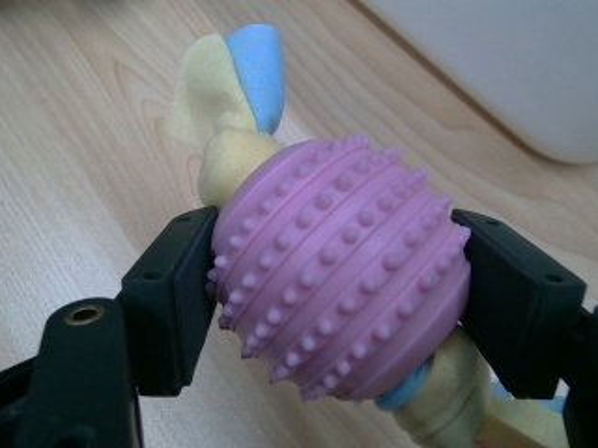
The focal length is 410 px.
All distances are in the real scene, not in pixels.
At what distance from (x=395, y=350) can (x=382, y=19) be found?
20.8 centimetres

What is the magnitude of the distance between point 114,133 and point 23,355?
4.31 inches

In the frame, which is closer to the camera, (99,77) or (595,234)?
(595,234)

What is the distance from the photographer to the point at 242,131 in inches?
4.03

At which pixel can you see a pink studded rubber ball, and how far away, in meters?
(339, 271), 0.074 meters

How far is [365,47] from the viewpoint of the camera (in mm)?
232

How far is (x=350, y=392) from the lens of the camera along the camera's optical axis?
8.0 cm

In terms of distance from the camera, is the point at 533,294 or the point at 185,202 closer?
the point at 533,294

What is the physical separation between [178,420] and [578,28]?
8.34 inches

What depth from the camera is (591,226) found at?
0.195m

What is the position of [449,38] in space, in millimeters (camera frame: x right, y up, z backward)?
(74, 91, -197)

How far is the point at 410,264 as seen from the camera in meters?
0.076

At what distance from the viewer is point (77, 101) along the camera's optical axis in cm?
21.2

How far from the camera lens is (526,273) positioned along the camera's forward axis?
7.0cm

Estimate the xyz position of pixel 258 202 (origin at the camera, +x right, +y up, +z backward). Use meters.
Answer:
(-0.008, 0.004, -0.082)

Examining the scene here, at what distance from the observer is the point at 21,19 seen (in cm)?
23.1

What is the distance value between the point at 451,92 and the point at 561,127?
6.1cm

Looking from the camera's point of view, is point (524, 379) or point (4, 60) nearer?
point (524, 379)
